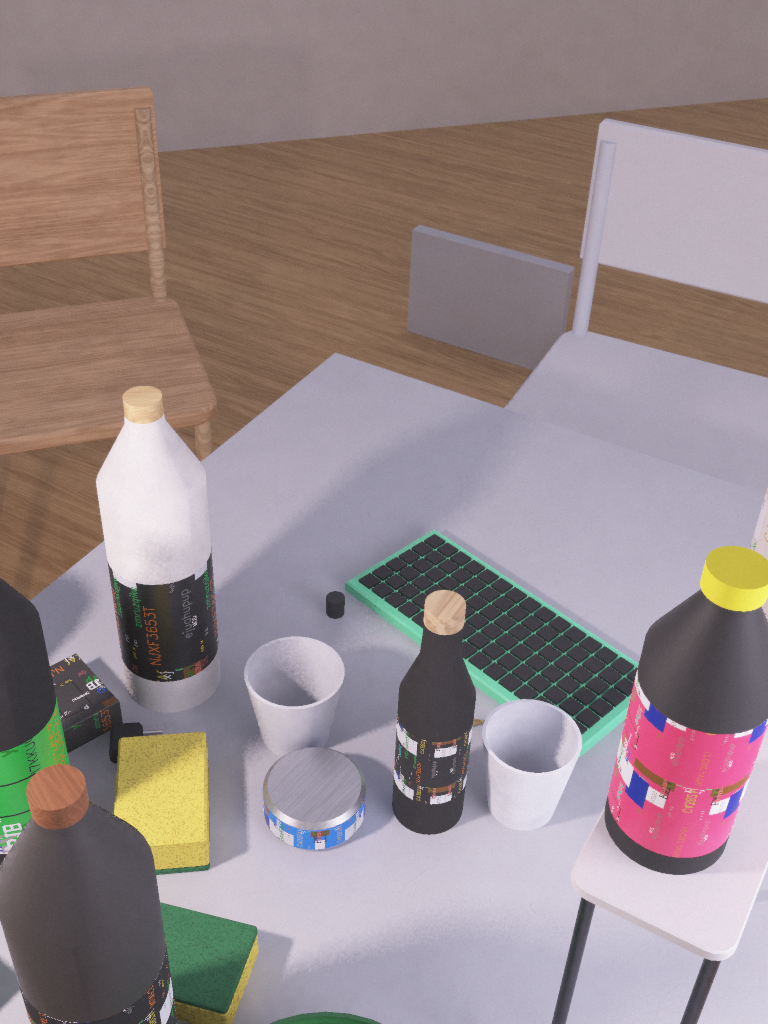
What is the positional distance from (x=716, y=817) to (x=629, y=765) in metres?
0.049

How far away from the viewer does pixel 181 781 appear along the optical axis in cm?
95.4

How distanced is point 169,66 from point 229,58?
7.86 inches

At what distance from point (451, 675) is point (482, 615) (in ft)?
0.950

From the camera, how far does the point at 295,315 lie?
10.234 feet

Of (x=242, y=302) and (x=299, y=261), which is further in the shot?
(x=299, y=261)

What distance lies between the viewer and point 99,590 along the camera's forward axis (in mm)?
1191

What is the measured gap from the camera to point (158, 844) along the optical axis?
90.8 centimetres

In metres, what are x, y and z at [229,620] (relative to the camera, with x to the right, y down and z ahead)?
(-0.153, 0.107, 1.163)

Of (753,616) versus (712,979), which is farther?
(712,979)

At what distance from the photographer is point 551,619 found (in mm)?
1160

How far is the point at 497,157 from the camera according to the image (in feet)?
13.266

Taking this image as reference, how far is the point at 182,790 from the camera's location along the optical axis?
947 mm

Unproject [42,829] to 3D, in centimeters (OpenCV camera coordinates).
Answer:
(-17.8, 16.6, 61.3)

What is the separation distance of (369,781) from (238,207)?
9.580 feet

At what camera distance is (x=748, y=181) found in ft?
6.143

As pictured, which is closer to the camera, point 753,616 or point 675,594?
point 753,616

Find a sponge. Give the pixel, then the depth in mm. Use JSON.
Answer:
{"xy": [167, 797], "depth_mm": 941}

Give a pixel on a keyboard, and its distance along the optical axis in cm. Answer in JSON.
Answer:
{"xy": [504, 634], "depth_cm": 113.6}
